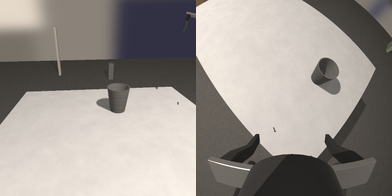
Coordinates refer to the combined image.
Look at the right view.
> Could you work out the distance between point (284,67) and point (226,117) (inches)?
36.9
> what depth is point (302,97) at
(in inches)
17.7
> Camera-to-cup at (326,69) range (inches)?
18.0
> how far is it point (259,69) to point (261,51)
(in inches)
3.7
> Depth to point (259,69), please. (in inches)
17.0
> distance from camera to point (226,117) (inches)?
41.0
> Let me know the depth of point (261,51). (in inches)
17.9
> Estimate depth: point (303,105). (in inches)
17.4
